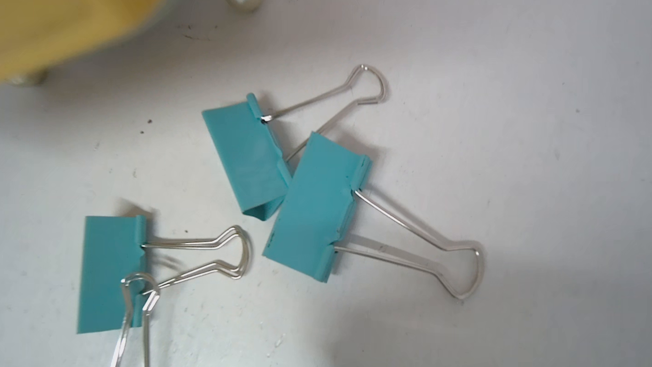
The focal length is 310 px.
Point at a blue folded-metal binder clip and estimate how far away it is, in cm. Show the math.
Position in the image: (314, 219)
Endpoints: (287, 193), (480, 280)
Size in pixels = √((480 - 287)² + (280 - 193)²) = 212 px
Actual size ≈ 7.6 cm
Distance from the camera = focal length × actual size / size in pixels = 310 × 7.6 / 212 = 11.1 cm
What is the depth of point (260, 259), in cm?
13.2
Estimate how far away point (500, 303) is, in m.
0.108
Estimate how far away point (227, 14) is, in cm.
16.0
